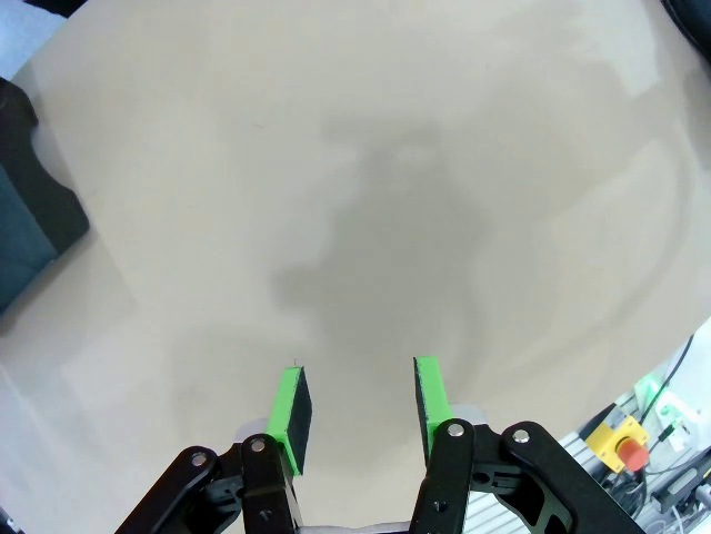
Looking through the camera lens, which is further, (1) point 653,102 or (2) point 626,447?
(2) point 626,447

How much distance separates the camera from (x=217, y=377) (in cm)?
31.8

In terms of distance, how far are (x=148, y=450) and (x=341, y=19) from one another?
419 millimetres

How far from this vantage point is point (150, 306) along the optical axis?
0.30m

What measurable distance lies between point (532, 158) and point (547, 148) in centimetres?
1.6

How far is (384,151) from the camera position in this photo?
28.7cm

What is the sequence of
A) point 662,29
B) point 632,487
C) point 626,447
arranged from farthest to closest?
1. point 632,487
2. point 626,447
3. point 662,29

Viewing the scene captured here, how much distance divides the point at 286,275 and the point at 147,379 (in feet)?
0.53

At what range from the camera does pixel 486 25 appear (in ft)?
0.88

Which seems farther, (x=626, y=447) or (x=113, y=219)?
(x=626, y=447)

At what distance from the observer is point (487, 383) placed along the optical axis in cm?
32.7

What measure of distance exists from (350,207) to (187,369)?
19.2 cm

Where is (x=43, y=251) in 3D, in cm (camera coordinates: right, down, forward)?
(-22.7, -1.5, 23.0)

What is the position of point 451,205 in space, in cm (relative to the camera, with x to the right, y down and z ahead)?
(7.2, -5.1, 29.6)

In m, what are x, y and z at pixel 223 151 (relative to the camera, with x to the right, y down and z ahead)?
(-0.100, -0.091, 0.283)

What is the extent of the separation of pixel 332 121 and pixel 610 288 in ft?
0.91

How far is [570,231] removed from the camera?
30.3cm

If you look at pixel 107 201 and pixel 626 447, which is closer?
pixel 107 201

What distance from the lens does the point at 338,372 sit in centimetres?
32.0

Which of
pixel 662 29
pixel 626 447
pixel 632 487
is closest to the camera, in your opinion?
pixel 662 29

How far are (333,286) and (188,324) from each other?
0.12 m

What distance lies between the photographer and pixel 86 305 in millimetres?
302

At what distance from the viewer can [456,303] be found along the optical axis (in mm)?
311
